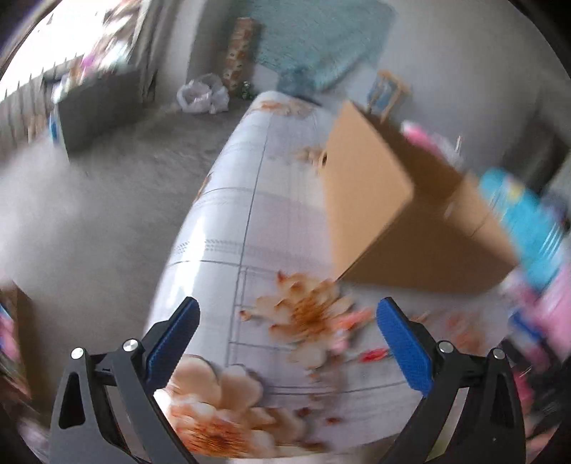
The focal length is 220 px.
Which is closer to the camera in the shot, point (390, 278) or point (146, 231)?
point (390, 278)

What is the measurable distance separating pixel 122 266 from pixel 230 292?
0.632m

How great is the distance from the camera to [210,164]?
98.9cm

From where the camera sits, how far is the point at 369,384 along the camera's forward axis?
148 millimetres

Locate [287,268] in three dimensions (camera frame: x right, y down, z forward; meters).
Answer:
(0.001, 0.025, 0.194)

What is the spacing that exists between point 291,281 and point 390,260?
0.087 m

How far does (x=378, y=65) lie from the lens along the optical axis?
1378mm

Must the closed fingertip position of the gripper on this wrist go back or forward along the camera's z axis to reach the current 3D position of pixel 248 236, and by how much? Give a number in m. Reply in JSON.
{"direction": "forward", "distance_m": 0.071}

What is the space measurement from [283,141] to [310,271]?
0.247 meters

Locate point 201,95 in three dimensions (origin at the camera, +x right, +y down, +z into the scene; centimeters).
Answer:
(-59.0, -102.1, 121.6)

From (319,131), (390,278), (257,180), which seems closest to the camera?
(390,278)

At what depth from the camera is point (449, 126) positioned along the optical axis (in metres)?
1.648

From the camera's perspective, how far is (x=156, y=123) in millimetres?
1080

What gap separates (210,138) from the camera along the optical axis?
3.715ft

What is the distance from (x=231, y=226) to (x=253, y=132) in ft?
0.726

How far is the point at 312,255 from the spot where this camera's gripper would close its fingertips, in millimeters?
90

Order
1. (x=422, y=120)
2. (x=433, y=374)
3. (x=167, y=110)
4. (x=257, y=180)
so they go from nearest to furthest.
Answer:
1. (x=433, y=374)
2. (x=257, y=180)
3. (x=167, y=110)
4. (x=422, y=120)

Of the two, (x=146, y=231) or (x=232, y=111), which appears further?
(x=232, y=111)

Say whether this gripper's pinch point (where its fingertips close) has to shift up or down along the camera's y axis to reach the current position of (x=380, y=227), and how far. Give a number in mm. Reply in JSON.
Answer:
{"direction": "up", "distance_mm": 44}

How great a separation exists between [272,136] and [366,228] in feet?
0.865

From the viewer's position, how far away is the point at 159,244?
0.660m

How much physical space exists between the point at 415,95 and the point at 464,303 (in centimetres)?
222.3

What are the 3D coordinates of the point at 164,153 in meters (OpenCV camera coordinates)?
(-0.623, -0.449, 0.939)

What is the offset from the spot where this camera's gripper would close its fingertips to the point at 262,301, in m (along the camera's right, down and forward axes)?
(-0.018, 0.012, 0.036)

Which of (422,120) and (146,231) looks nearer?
(146,231)

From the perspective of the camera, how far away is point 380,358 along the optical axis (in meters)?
0.164

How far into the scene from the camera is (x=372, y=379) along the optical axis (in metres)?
0.152
